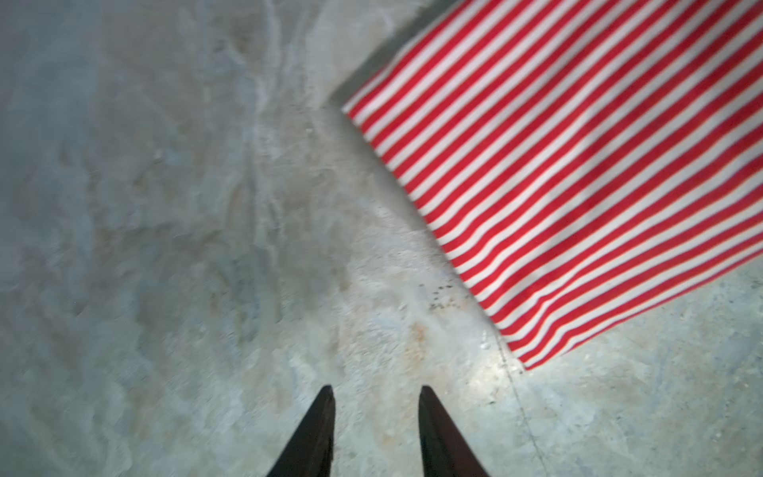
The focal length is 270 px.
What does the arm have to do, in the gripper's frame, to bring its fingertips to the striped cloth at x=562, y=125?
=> 0.098 m to the right / 0.077 m up / 0.086 m forward
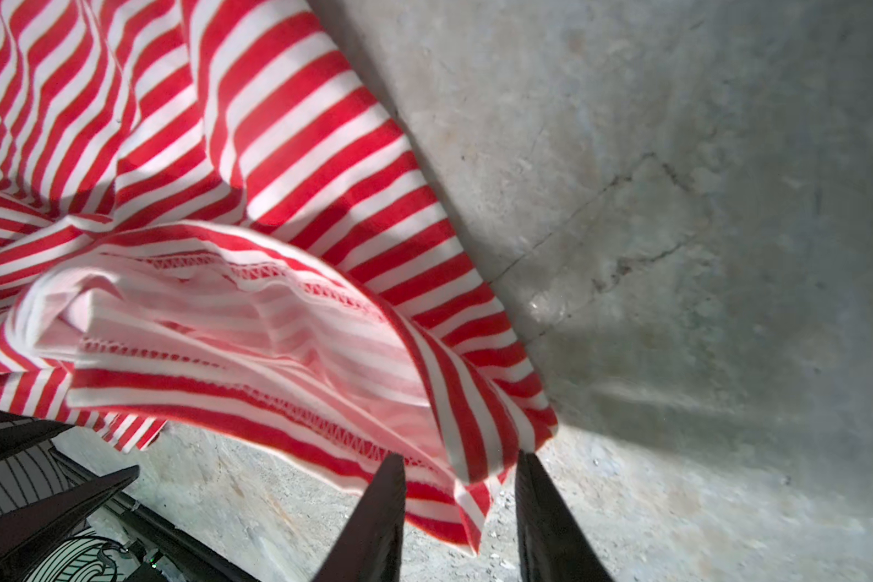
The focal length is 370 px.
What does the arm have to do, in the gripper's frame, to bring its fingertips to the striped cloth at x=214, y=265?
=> 0.075 m to the left / 0.034 m up / 0.043 m forward
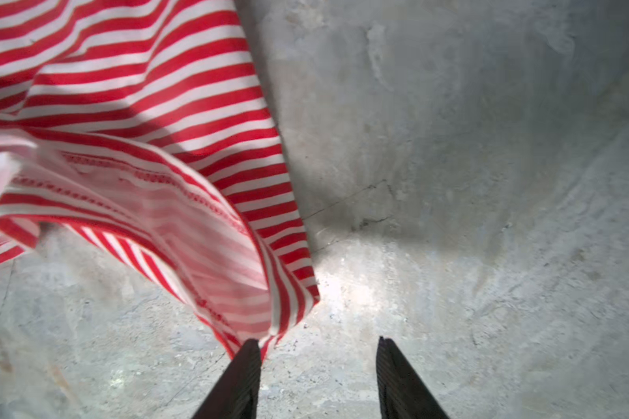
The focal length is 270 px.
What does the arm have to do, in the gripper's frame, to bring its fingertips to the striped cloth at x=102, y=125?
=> 0.110 m to the left / 0.058 m up / 0.080 m forward
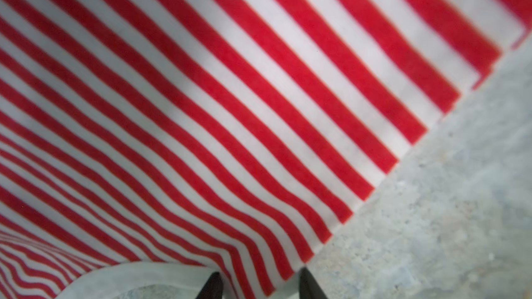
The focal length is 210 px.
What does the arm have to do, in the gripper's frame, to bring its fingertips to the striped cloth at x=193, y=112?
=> 0.020 m to the left / 0.071 m up / 0.004 m forward
